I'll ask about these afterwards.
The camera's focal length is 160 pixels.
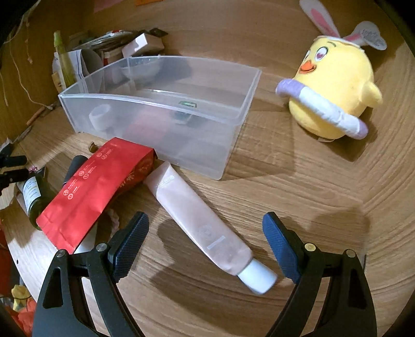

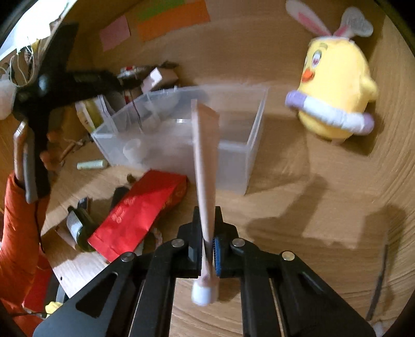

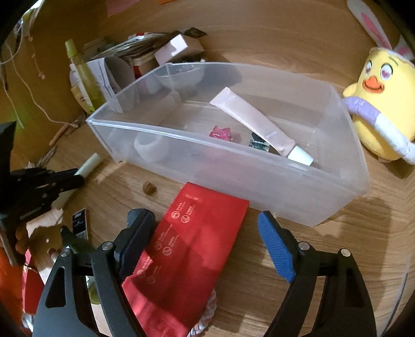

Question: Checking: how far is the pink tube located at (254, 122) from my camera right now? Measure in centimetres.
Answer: ~16.7 centimeters

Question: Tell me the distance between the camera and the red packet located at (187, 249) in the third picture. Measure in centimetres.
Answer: ~9.6 centimeters

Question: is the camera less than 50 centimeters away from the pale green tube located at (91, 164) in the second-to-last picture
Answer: yep

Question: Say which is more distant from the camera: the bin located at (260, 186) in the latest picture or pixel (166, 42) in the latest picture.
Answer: pixel (166, 42) in the latest picture

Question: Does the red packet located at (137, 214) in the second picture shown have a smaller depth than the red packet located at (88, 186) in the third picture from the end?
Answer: nope

